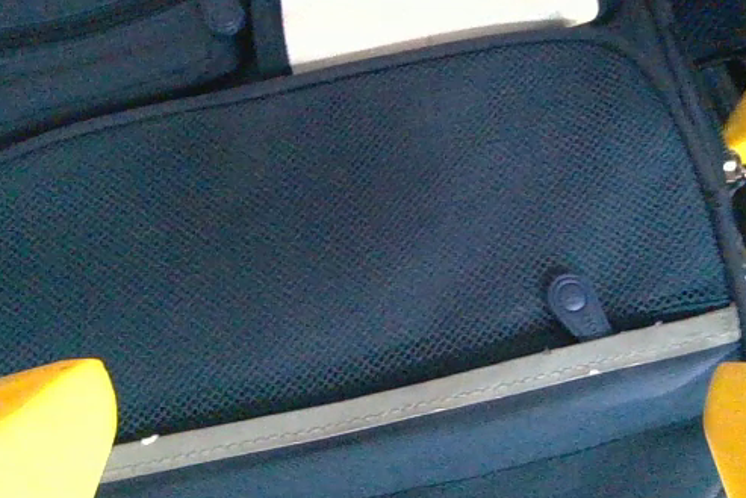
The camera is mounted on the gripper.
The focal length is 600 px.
Operator: With the gripper held still, would the zip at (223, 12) need to move right to line up with it? Format: JSON
Robot: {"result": true}
Operator: Answer right or left: where is the pocket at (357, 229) relative to the zip in the photo? Format: JSON
Robot: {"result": "right"}
Operator: Which way, up or down in the image, would the pocket have to slide to end up at the zip? Format: JSON
Robot: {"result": "up"}
